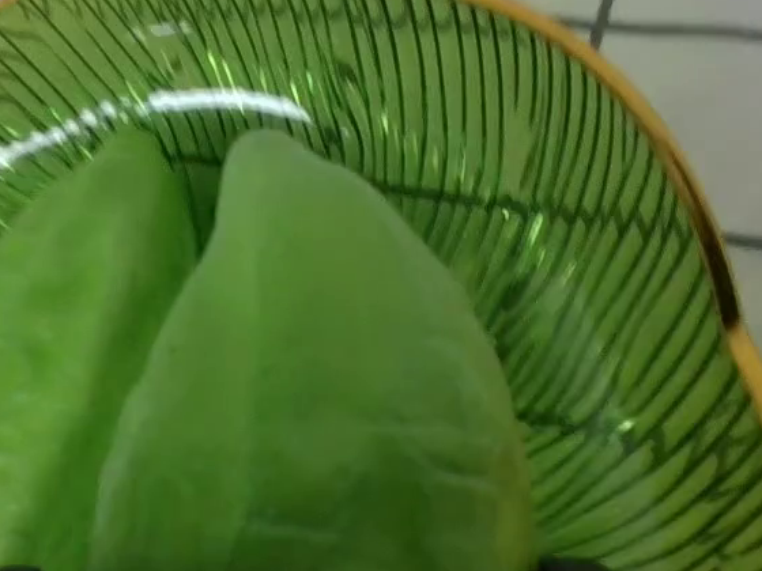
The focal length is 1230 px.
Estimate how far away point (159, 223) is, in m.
0.239
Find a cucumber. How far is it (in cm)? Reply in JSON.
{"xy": [313, 556], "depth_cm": 10.0}
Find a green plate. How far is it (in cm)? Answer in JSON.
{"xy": [210, 30], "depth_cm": 25.3}
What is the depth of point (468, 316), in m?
0.120
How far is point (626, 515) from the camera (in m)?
0.210
